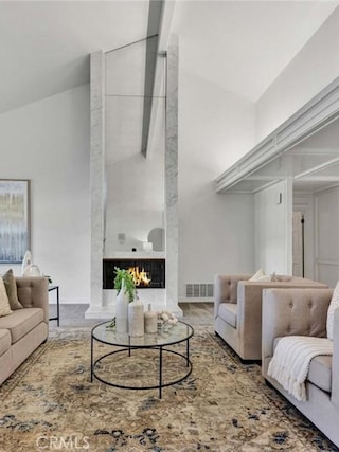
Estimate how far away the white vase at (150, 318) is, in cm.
265.0
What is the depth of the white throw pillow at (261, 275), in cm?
359.6
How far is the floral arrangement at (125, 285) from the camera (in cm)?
275.9
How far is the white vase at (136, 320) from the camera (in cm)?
260.9
